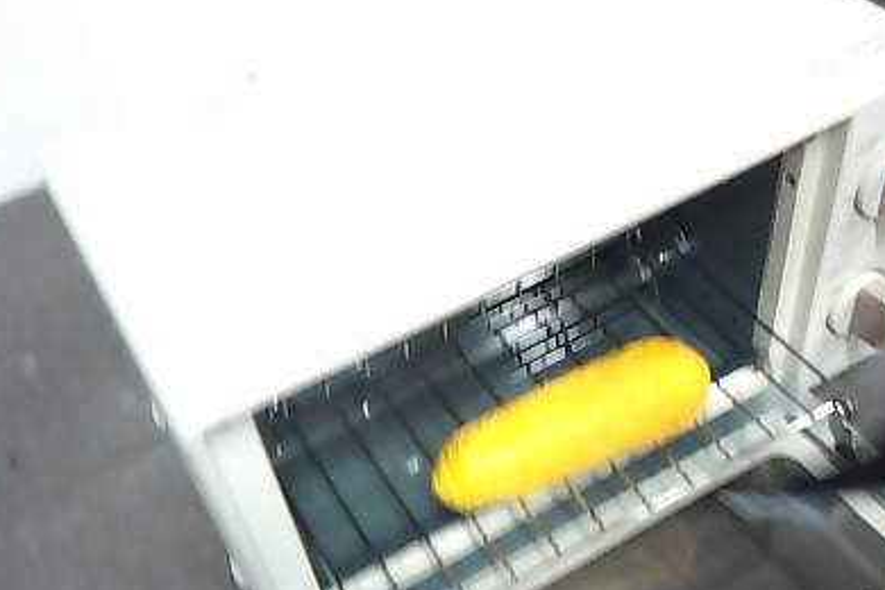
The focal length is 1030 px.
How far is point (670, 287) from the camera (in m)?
0.581
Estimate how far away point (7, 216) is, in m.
0.783
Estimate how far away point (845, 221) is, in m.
0.459
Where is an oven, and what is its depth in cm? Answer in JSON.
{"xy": [364, 150], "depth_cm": 43.6}
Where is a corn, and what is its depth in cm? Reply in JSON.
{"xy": [570, 425], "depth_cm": 44.8}
